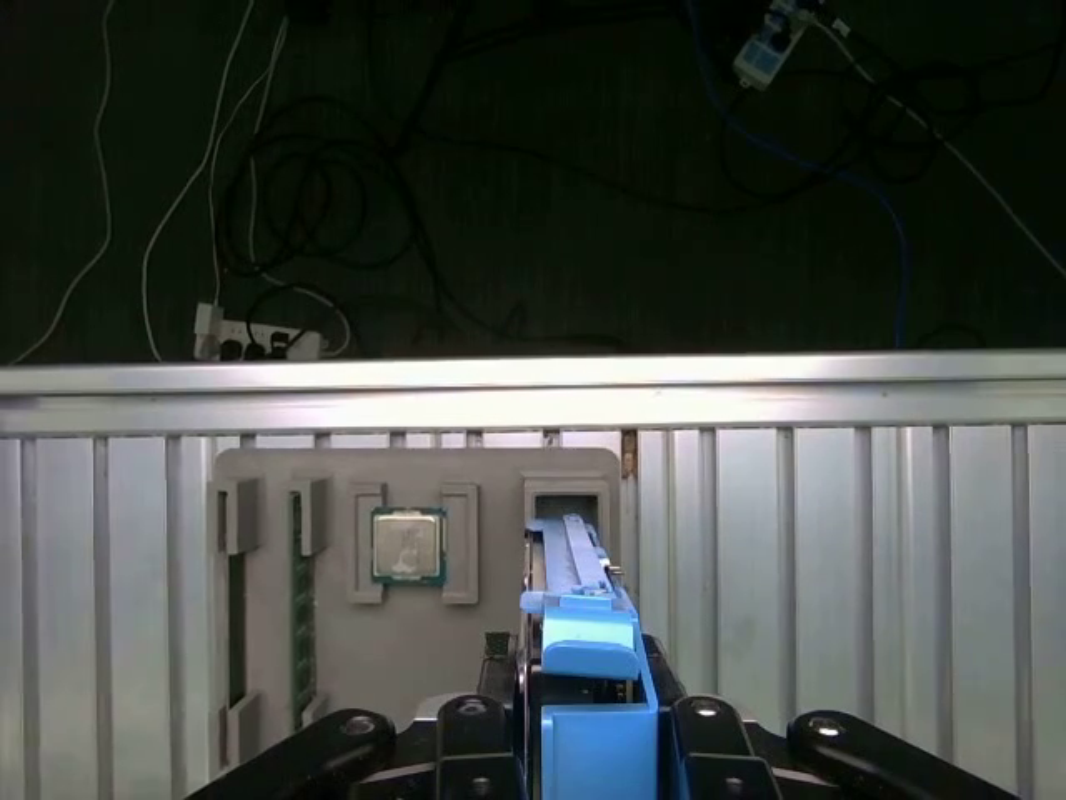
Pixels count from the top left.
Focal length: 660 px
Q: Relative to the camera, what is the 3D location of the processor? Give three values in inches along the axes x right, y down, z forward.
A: (-2.5, 2.6, 12.8)
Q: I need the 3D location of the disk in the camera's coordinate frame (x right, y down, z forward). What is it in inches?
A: (0.4, 1.9, 5.3)
